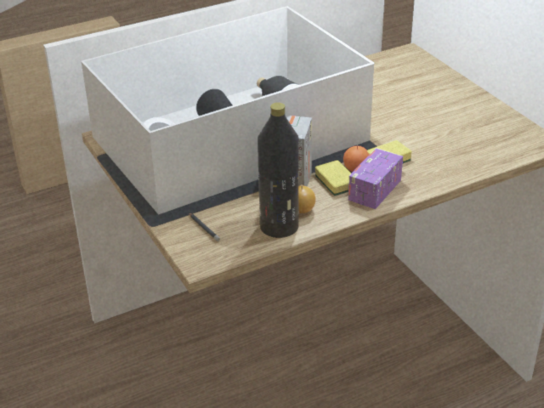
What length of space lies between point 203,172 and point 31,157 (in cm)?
164.5

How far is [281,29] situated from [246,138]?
523 mm

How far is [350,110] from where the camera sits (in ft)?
7.44

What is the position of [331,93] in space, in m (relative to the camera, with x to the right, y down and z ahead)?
(0.142, -0.265, 2.205)

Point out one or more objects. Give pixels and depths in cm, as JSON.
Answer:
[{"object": "bottle", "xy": [278, 175], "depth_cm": 193.7}, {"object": "sponge", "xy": [333, 177], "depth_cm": 217.7}]

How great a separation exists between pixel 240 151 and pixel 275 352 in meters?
0.98

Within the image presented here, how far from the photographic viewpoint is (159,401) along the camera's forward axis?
9.054ft

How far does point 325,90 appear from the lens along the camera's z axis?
2191 mm

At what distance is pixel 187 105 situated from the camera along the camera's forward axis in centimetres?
249.5

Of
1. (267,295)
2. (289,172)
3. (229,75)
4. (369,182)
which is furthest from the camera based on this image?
(267,295)

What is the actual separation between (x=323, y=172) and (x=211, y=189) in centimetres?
27.1

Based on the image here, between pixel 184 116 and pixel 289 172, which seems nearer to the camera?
pixel 289 172

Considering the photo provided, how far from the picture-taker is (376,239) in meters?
3.38

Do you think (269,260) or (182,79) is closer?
(269,260)

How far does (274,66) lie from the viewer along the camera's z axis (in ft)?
8.48

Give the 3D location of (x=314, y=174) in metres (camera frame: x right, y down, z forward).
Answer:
(0.103, -0.072, 2.236)

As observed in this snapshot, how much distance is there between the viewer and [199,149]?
207.9 centimetres

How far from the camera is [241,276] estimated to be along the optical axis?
126.80 inches
